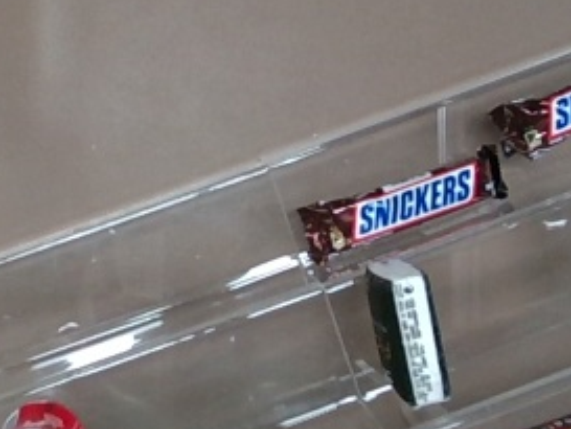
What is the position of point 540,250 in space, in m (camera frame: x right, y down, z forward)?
(0.180, 0.025, 0.622)

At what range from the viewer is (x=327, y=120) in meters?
0.599

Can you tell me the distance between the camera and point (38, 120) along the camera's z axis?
56.3cm

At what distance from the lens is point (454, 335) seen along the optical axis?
619 millimetres

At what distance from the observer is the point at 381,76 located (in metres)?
0.604

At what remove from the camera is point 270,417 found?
0.600m

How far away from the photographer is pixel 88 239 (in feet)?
1.871

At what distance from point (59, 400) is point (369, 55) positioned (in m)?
0.327

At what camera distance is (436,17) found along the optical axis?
0.608 m

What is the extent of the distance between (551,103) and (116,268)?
30.6cm

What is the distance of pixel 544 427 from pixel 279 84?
277mm

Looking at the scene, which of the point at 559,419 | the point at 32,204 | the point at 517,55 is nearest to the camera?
the point at 559,419

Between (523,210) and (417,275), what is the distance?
176mm

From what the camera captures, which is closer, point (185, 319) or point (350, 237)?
point (350, 237)

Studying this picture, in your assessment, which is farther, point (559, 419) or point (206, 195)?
point (206, 195)

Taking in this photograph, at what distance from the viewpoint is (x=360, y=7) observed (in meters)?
0.598

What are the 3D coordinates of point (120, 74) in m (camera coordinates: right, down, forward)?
(-0.116, -0.098, 0.571)

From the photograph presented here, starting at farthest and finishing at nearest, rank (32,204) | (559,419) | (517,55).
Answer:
(517,55) → (32,204) → (559,419)

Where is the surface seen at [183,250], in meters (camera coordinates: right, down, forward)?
(-0.072, 0.025, 0.584)

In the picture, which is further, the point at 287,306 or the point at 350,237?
the point at 287,306

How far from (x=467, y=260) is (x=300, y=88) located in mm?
171

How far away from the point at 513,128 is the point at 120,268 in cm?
28.0

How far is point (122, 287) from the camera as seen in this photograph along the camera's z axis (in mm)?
578
